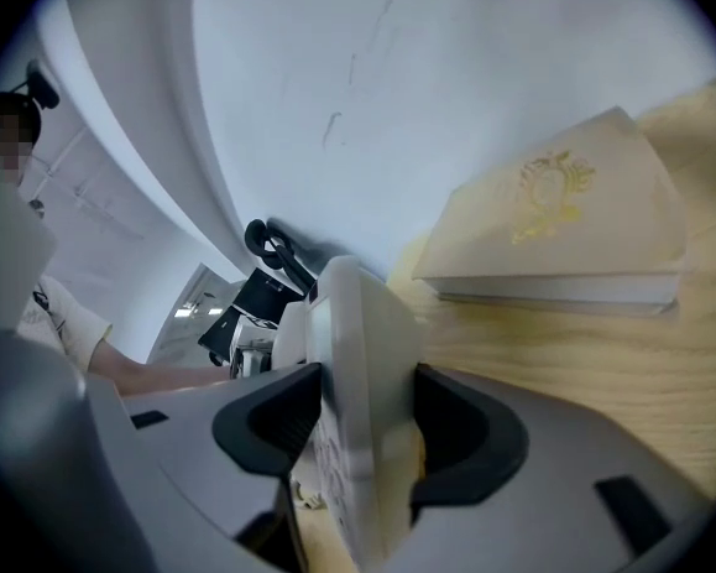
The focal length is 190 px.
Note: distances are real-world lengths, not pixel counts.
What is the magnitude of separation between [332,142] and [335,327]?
1.031ft

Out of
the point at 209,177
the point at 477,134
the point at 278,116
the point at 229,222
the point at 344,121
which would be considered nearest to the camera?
the point at 477,134

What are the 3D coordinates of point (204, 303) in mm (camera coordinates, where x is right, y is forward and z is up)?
(-4612, 4804, -560)

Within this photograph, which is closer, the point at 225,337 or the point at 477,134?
the point at 477,134

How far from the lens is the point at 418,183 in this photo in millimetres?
260

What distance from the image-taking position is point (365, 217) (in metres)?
0.403

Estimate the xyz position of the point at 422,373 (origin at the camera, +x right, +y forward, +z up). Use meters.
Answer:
(0.030, 0.082, -0.041)

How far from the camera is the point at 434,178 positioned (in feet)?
0.780

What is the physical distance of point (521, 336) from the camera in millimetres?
115

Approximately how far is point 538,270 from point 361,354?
0.360ft

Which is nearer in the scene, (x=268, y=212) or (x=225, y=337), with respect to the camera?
(x=268, y=212)

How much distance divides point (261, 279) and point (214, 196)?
0.841m

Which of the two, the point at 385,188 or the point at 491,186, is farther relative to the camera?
the point at 385,188

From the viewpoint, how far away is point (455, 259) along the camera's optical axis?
159mm

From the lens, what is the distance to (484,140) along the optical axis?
15.4cm

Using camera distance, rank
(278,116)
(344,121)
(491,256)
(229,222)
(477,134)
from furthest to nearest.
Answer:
1. (229,222)
2. (278,116)
3. (344,121)
4. (477,134)
5. (491,256)

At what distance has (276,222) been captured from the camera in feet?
2.208

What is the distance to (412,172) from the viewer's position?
0.247 meters

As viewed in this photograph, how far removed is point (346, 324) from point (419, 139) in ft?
0.825

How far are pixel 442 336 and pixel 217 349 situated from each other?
1.364 meters

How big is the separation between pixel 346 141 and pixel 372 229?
21.0 cm

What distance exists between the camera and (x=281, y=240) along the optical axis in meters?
0.753

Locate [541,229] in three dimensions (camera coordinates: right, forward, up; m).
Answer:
(0.119, 0.087, 0.036)
